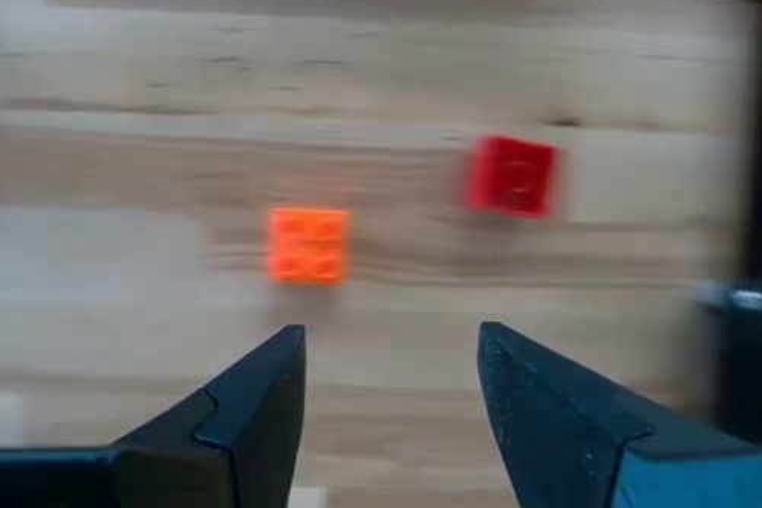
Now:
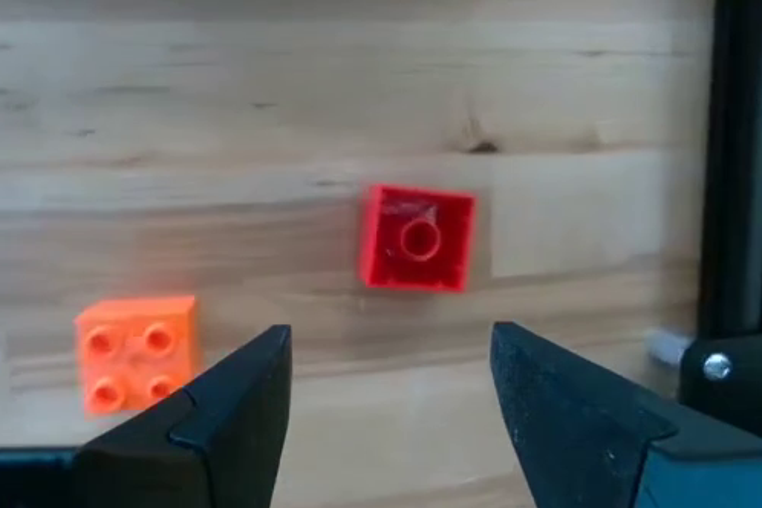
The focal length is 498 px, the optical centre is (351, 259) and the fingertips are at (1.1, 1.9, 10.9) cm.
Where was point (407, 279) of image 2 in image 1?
[507, 207]
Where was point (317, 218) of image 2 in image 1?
[442, 162]
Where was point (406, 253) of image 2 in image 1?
[506, 189]
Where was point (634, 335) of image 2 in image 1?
[681, 283]
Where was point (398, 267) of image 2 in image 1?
[499, 200]
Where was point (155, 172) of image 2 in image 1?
[332, 120]
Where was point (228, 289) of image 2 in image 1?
[373, 209]
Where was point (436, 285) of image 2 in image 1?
[529, 213]
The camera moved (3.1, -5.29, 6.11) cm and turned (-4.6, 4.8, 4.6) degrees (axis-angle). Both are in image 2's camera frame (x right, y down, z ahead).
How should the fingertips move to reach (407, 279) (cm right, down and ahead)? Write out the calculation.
In image 1: (507, 207)
Lens distortion: small
Without the rotation = (507, 207) rotated by (4.6, -4.8, -4.6) degrees = (458, 157)
Disparity in y = 157 - 279 = -122 px
Pixels from centre = 157 - 259 = -102 px
Depth = (focal length * move down - pixels from centre * move ahead) / disparity = (498 * (-5.29) - (-102) * 6.11) / (-122) = (-2634.42 - (-623.22)) / (-122) = -2011.2 / (-122) = 16.5 cm
Right of the camera = (x - centre x) * depth / focal length = (407 - 351) * 16.5 / 498 = 1.9 cm
Down from the camera = (y - centre y) * depth / focal length = (279 - 259) * 16.5 / 498 = 0.7 cm
From the fingertips = (right, down, depth) - fingertips = (1.9, 0.7, 16.5) - (1.1, 1.9, 10.9) = (0.8, -1.2, 5.6) cm
Between the fingers? no
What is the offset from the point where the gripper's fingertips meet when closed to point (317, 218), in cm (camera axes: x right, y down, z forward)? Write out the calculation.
In image 1: (442, 162)
Lens distortion: small
Without the rotation = (442, 162) rotated by (4.6, -4.8, -4.6) degrees = (391, 116)
Disparity in y = 116 - 218 = -102 px
Pixels from centre = 116 - 259 = -143 px
Depth = (focal length * move down - pixels from centre * move ahead) / disparity = (498 * (-5.29) - (-143) * 6.11) / (-102) = (-2634.42 - (-873.73)) / (-102) = -1760.69 / (-102) = 17.3 cm
Right of the camera = (x - centre x) * depth / focal length = (317 - 351) * 17.3 / 498 = -1.2 cm
Down from the camera = (y - centre y) * depth / focal length = (218 - 259) * 17.3 / 498 = -1.4 cm
From the fingertips = (right, down, depth) - fingertips = (-1.2, -1.4, 17.3) - (1.1, 1.9, 10.9) = (-2.3, -3.3, 6.4) cm
Between the fingers? no
